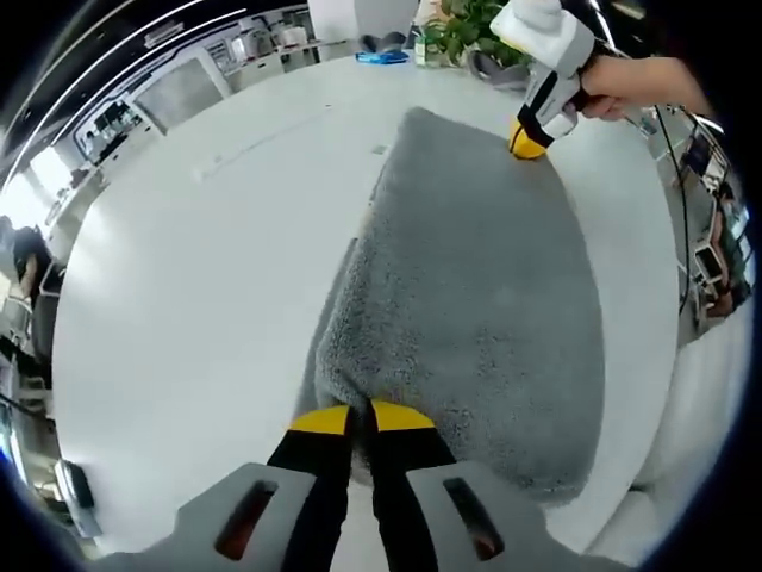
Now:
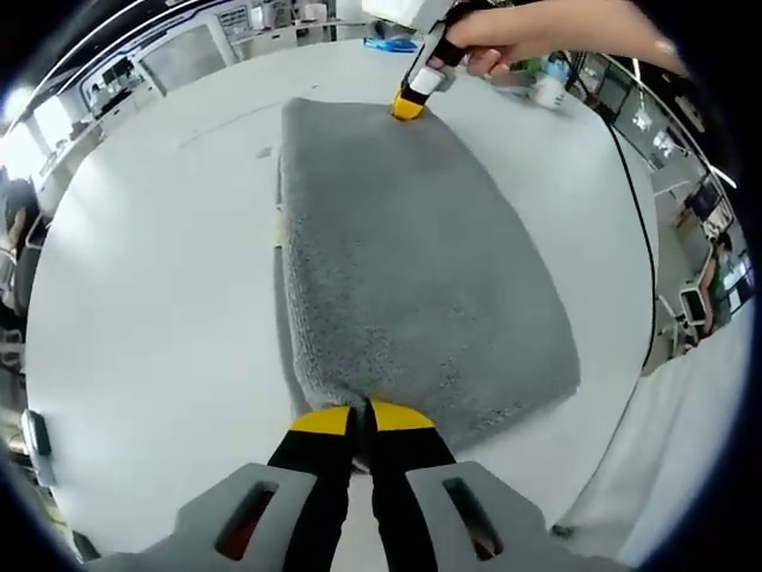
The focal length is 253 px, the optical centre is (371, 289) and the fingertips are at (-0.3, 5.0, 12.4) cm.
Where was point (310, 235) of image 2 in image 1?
[385, 235]
